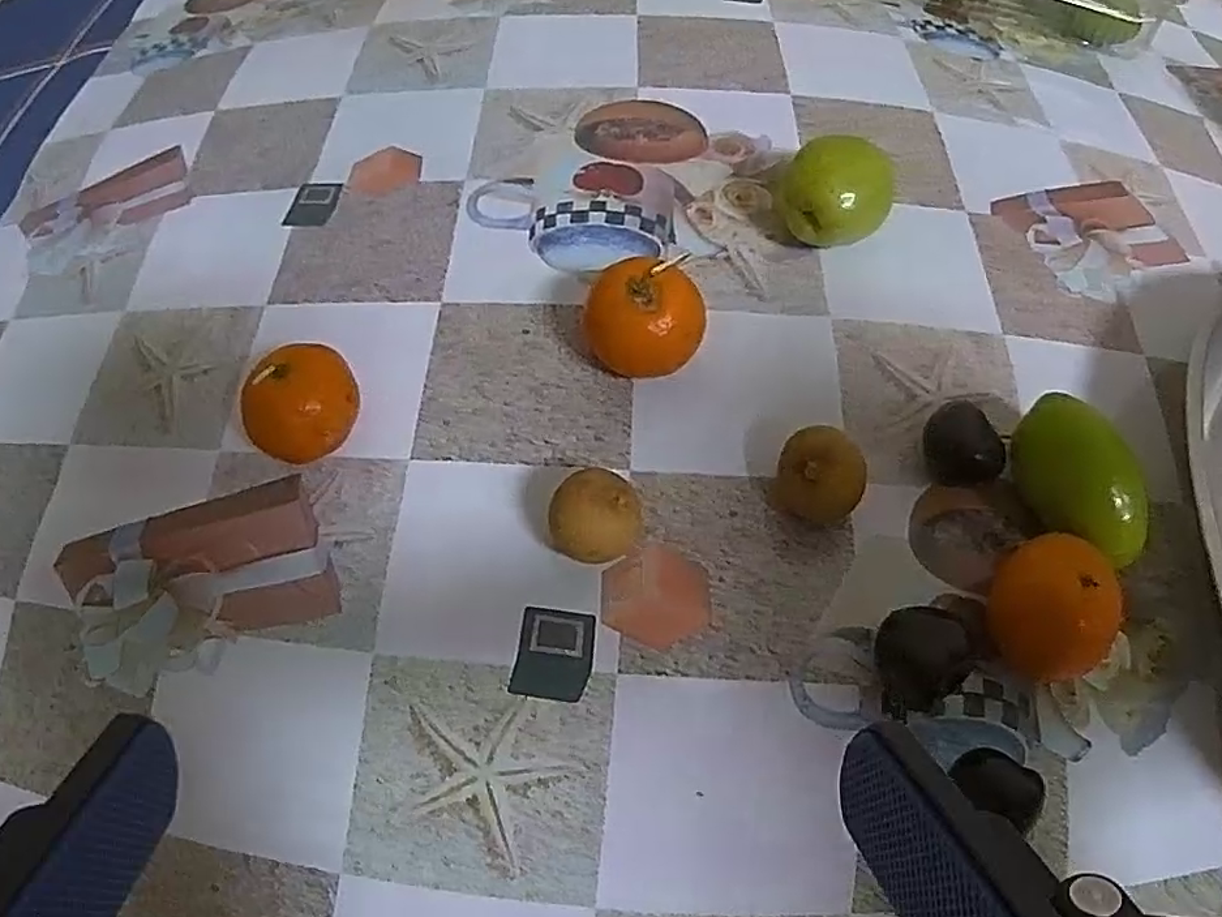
the small brownish-yellow round fruit at column 592, row 518 broader than 2 inches
Format: JSON Answer: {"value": false}
What's the distance from my viewpoint to the green apple at column 839, row 183, in inches? Round it. Format: JSON Answer: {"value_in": 9}
Judging from the image, how far is the small brownish-yellow round fruit at column 592, row 518 from the green apple at column 839, row 183, in inches? Round it. Format: JSON Answer: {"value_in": 6}
